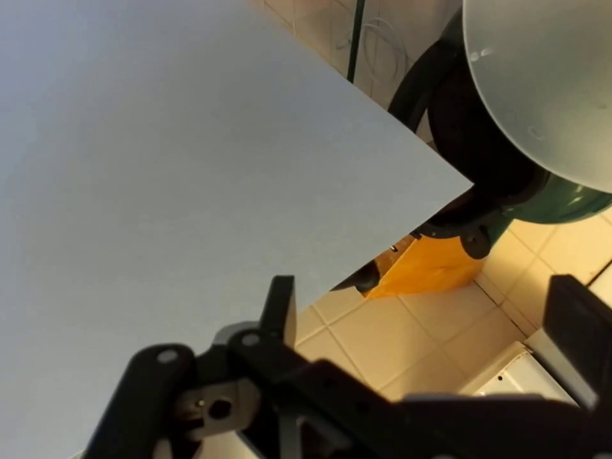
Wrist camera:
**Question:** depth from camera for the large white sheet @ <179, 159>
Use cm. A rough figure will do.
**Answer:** 36 cm

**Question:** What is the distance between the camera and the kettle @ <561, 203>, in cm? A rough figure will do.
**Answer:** 37 cm

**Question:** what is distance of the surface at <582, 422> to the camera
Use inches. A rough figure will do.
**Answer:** 3 in

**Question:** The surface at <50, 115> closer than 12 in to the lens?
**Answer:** nope

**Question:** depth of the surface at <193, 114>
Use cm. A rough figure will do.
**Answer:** 39 cm

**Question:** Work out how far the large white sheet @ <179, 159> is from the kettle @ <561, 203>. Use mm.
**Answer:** 305 mm

